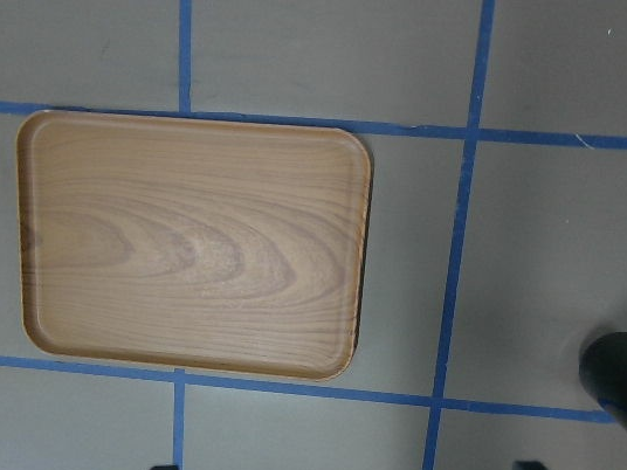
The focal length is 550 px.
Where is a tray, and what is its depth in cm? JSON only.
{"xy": [188, 242], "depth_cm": 48.6}
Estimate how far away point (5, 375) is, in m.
0.529
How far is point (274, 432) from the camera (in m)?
0.520
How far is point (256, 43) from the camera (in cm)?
44.7
